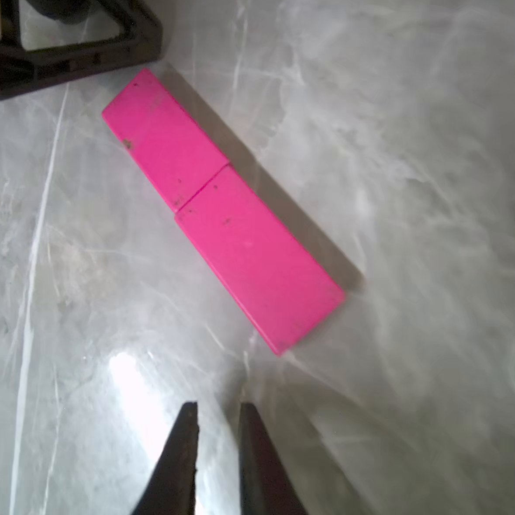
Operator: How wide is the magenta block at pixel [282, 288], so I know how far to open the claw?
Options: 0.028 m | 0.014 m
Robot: 0.028 m
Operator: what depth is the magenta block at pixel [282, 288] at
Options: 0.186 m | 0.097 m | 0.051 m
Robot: 0.097 m
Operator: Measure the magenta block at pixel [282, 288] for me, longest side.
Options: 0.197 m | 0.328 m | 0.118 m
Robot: 0.118 m
